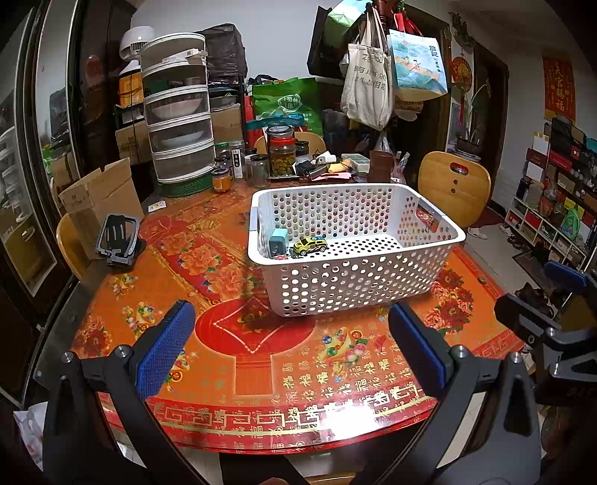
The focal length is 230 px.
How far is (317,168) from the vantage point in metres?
0.793

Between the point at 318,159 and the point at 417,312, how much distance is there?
639 mm

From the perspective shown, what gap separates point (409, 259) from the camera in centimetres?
26.5

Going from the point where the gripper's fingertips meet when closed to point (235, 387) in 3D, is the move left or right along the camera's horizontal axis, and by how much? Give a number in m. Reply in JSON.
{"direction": "left", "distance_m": 0.071}

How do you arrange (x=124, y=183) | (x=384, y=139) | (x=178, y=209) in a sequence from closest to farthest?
(x=124, y=183)
(x=178, y=209)
(x=384, y=139)

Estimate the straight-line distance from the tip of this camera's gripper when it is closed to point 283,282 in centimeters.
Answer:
13.8

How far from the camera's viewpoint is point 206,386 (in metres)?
0.232

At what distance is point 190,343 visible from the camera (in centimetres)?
28.6

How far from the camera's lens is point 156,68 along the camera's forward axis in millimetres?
490

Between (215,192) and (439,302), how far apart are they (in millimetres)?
724

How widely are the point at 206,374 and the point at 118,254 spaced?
36.0 centimetres

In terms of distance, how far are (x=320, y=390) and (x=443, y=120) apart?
2417mm

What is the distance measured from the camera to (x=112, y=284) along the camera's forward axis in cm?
37.6

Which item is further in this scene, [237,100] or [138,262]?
[237,100]

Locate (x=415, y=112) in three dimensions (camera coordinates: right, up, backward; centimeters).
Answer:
(61.3, 61.2, -90.6)

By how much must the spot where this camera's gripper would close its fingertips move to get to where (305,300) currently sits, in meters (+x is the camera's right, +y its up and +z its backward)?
(0.018, -0.051, -0.163)

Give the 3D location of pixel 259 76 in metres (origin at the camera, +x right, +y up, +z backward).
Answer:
(-0.220, 1.053, -1.255)

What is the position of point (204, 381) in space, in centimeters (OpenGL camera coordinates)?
(-11.4, -19.0, -23.9)

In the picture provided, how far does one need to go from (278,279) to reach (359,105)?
3.134ft

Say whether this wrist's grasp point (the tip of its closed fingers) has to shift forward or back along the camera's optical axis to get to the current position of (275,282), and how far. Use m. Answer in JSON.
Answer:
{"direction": "forward", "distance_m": 0.136}

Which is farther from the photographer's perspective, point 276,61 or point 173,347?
point 276,61

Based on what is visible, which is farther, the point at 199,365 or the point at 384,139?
the point at 384,139

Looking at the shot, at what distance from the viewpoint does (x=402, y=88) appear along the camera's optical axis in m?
0.737

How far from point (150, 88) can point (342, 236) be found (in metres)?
0.772

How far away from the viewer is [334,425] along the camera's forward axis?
19.0 centimetres

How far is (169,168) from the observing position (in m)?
0.700

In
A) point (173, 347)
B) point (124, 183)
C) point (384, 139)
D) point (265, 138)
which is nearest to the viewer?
point (173, 347)
